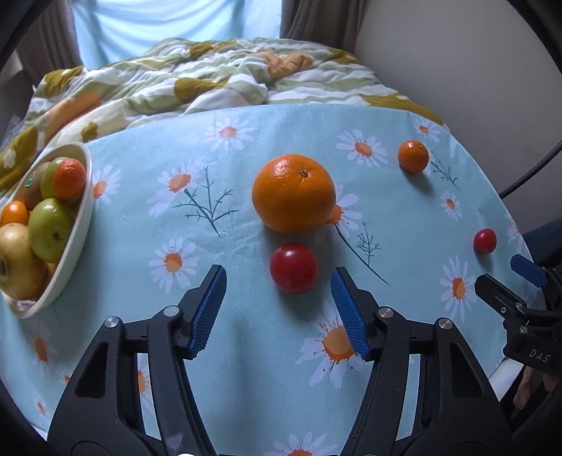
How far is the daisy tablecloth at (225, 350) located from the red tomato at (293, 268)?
3 inches
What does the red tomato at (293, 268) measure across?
1 inch
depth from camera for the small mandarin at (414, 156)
7 inches
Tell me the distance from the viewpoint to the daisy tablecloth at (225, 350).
5 inches
